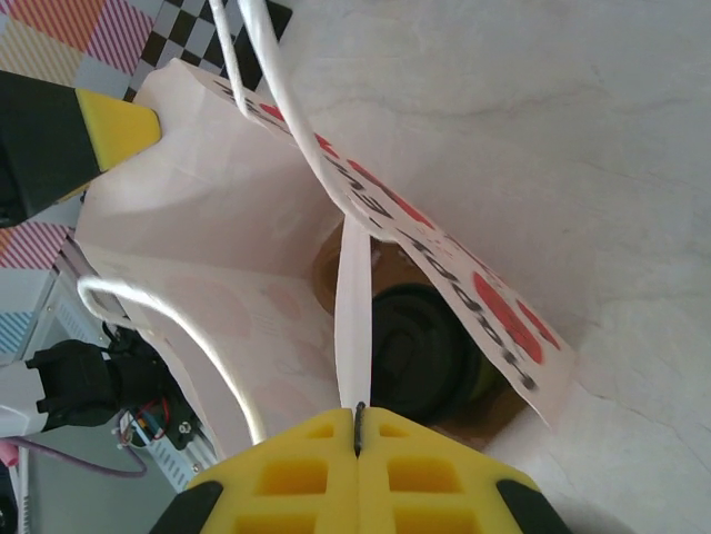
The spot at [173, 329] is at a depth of 20.9 centimetres.
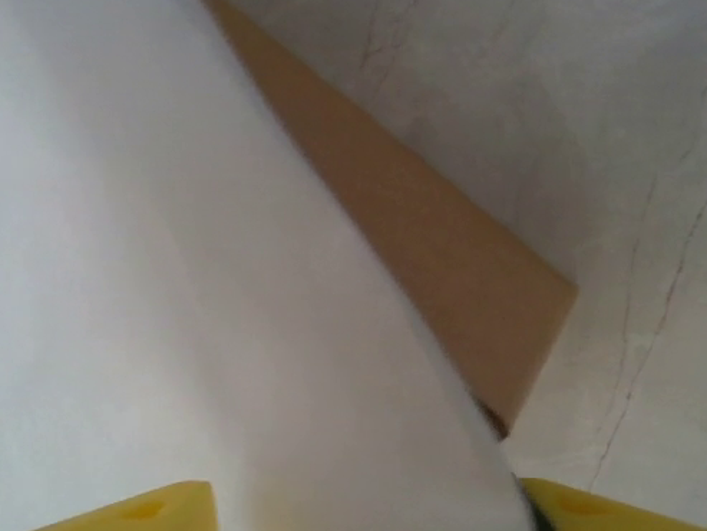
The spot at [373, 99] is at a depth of 12.1 centimetres.
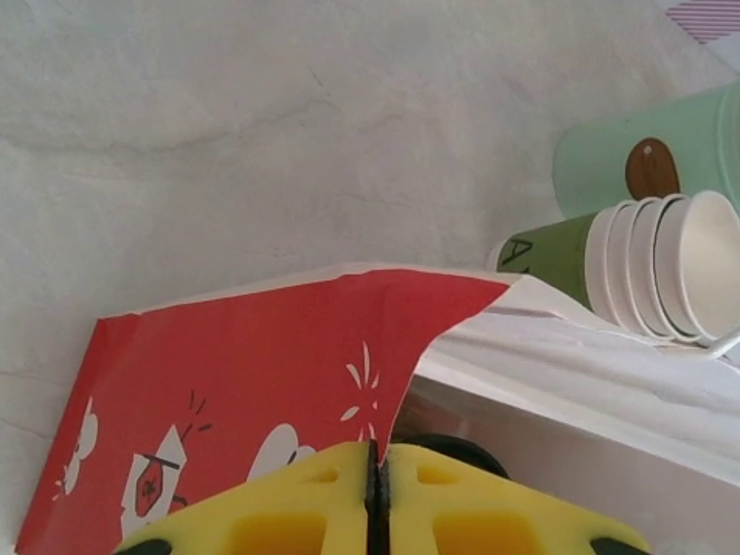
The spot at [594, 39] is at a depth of 56.2 centimetres.
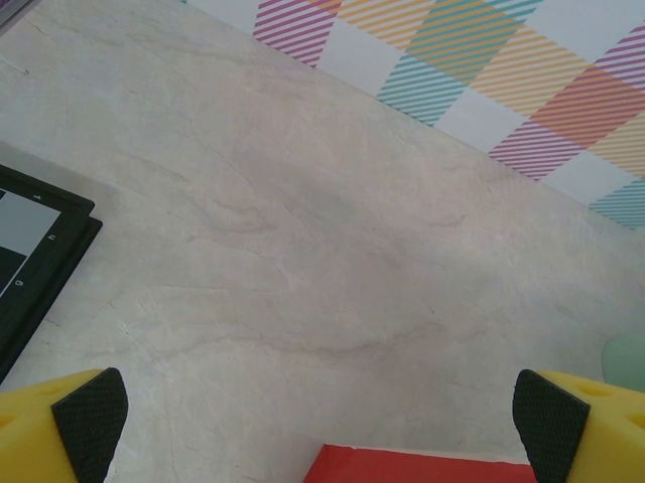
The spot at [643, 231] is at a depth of 58.6 centimetres.
